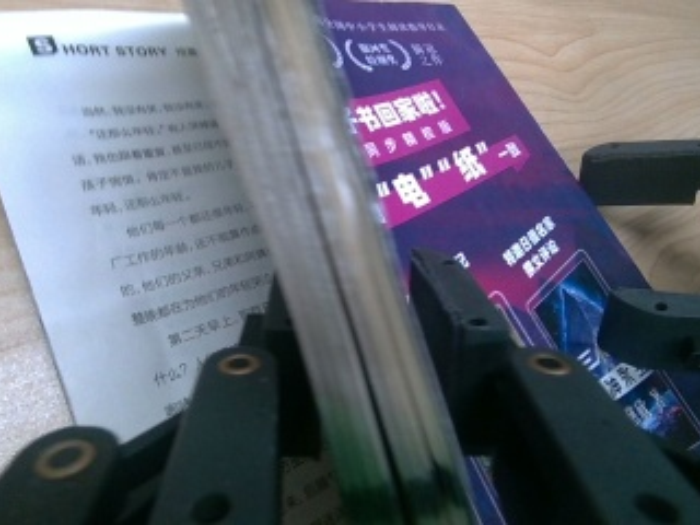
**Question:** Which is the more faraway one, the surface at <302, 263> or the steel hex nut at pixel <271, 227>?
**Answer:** This photo doesn't show any steel hex nut.

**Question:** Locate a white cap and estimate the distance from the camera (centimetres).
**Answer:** I'd need a view that shows the white cap, and this one doesn't.

